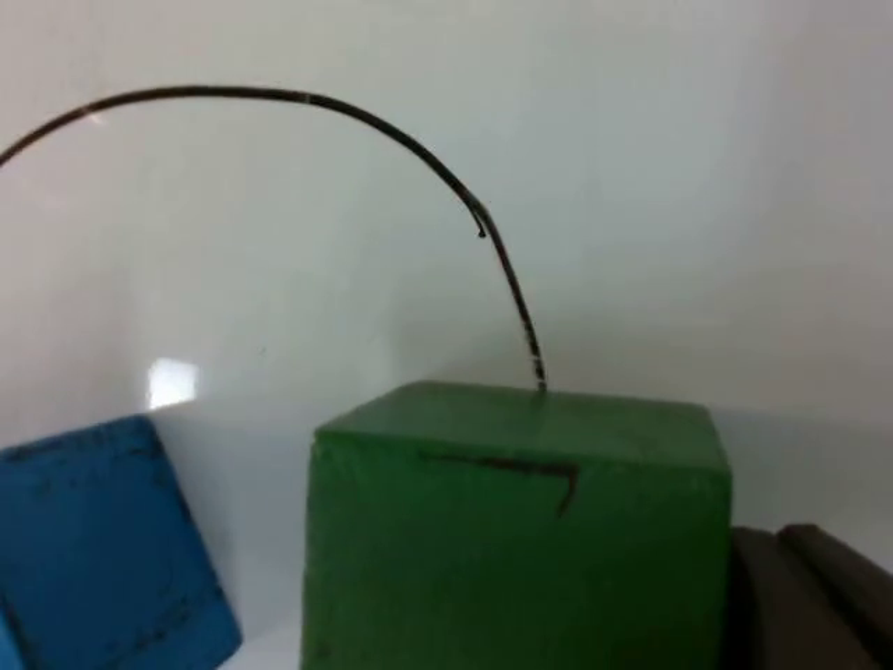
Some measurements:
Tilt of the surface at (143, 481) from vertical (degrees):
1
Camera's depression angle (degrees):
75
